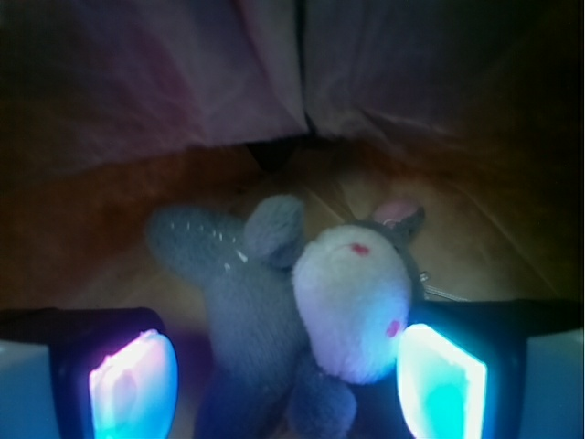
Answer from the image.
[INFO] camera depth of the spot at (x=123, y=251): 4 inches.
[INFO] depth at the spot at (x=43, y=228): 3 inches.
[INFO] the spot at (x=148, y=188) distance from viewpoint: 4 inches.
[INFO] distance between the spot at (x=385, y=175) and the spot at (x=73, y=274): 4 inches.
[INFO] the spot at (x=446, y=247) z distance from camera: 4 inches.
